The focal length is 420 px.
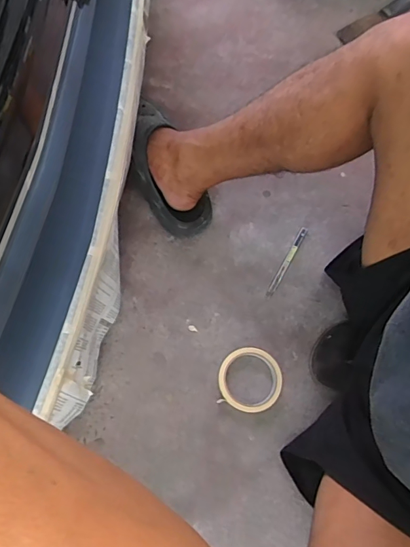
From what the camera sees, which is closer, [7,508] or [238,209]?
[7,508]

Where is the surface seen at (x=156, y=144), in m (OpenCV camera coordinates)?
(-0.074, -0.197, 0.645)

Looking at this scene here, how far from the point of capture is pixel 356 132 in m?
0.505

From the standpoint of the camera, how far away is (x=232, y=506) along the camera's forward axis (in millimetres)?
609

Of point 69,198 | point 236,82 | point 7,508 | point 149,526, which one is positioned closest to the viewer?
point 7,508

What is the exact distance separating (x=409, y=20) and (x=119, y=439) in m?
0.644

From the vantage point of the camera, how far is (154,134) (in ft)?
2.126

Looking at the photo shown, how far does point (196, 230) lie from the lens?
689mm

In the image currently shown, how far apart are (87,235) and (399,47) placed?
39.1 centimetres

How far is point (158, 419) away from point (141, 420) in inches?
1.06

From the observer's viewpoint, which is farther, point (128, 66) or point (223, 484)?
point (223, 484)

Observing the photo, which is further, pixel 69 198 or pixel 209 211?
pixel 209 211

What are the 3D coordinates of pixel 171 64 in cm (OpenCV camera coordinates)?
(-6.4, -40.4, 81.7)

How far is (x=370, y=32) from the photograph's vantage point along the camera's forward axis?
474 mm

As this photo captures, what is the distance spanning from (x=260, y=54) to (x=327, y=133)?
0.420m

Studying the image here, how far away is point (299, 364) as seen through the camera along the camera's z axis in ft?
2.210

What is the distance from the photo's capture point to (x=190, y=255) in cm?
71.3

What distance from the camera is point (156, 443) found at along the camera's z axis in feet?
2.049

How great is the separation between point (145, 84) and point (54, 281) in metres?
0.498

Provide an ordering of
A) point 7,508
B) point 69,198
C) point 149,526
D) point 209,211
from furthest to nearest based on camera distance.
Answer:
point 209,211
point 69,198
point 149,526
point 7,508

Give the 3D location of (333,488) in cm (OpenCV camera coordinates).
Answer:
(14.8, 24.9, 48.2)

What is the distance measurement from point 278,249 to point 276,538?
0.443 meters

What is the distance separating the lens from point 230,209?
73.8 centimetres
